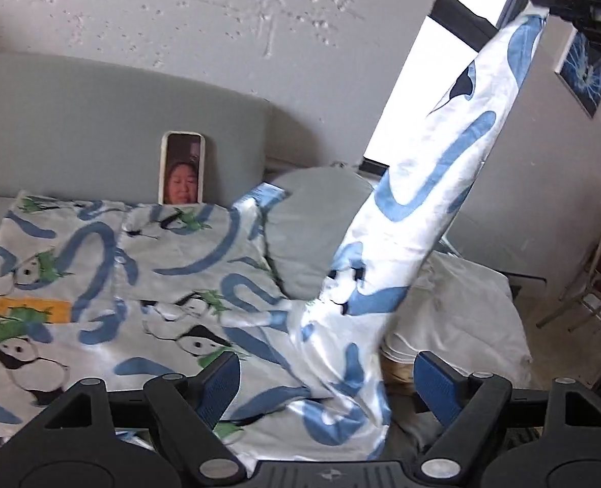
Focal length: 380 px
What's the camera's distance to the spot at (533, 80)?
114.0 cm
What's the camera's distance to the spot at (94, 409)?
7.5 cm
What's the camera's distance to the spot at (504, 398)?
7.8 cm
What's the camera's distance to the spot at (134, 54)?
70.7 cm
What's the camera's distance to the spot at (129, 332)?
37.7 cm
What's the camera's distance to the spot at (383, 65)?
91.4 cm
